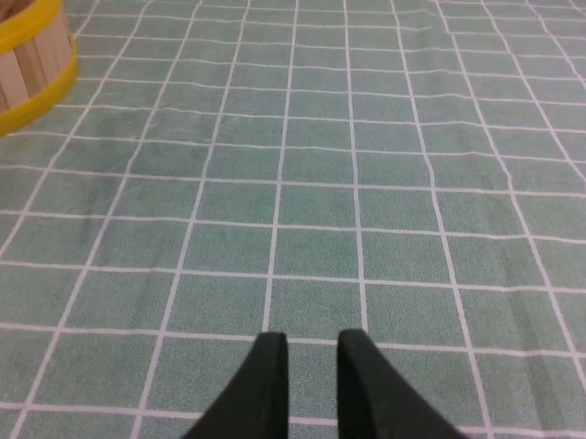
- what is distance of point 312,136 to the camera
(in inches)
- 15 in.
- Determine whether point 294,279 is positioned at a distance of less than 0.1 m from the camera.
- Nope.
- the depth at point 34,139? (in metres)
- 0.38 m.
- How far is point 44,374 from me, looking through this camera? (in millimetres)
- 243 mm.
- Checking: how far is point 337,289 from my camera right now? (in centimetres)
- 28 cm.
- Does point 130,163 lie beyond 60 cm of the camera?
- Nope.
